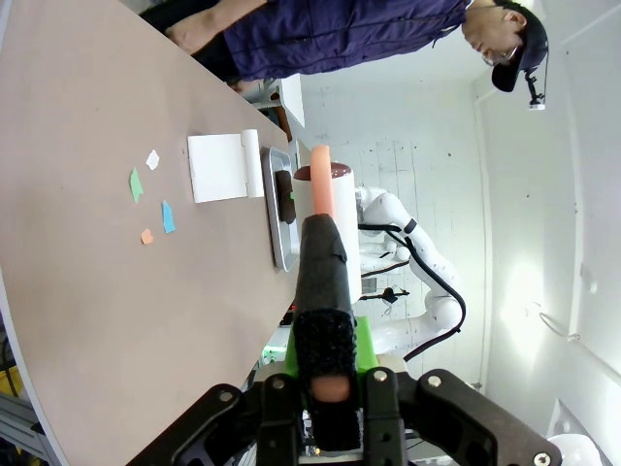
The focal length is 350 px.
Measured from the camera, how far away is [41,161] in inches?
8.36

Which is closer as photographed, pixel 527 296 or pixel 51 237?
pixel 51 237

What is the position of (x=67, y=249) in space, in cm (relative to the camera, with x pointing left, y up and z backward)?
(21.2, 0.2, -24.5)

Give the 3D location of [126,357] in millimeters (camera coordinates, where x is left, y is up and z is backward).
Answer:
(196, -109, -312)

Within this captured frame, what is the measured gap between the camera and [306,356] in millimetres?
100

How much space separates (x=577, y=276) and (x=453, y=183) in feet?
6.636

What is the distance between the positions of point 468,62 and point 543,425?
372.8 centimetres

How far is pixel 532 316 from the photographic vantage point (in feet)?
9.437

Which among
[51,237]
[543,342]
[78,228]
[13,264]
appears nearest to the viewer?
[13,264]

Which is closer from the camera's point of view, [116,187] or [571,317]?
[116,187]

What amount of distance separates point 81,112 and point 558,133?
3.010m

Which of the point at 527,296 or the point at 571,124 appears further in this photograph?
the point at 527,296

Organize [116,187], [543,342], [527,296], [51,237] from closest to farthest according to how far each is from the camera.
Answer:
[51,237] < [116,187] < [543,342] < [527,296]

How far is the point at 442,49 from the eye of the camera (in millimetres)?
2966

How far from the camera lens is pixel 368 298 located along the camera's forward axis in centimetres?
315.6

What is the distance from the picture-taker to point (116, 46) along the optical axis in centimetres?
29.8

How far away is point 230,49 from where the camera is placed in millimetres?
674

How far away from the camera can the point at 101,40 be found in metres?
0.270

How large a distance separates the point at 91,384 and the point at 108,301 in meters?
0.083

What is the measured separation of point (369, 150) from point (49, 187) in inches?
158.95

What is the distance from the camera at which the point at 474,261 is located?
392.3cm

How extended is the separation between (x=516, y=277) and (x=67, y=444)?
12.291ft

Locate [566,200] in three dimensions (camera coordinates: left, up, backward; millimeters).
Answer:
(-1948, 396, -2249)
